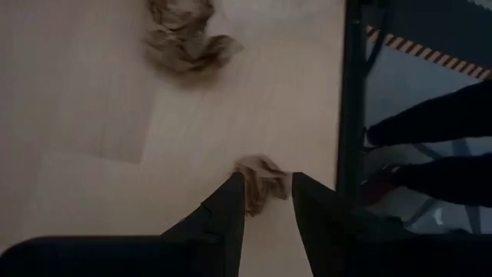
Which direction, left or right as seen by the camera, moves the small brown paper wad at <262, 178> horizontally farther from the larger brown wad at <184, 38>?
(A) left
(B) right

B

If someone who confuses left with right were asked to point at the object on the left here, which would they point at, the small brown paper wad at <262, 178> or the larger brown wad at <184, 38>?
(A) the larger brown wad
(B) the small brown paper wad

B

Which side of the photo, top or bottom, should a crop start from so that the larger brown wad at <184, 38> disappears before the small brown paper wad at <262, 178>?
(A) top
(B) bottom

A

